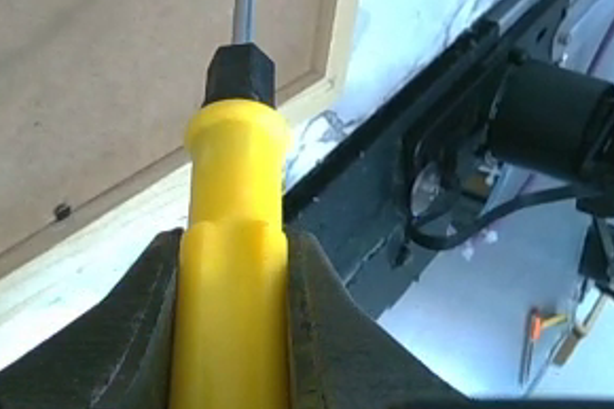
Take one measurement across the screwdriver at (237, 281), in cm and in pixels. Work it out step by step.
Real size ≈ 1.5 cm
Endpoints: (178, 281), (284, 281)
Size in pixels = 284 - 178 = 106 px
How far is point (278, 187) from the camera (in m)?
0.138
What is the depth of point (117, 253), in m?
0.250
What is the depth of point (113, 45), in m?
0.210
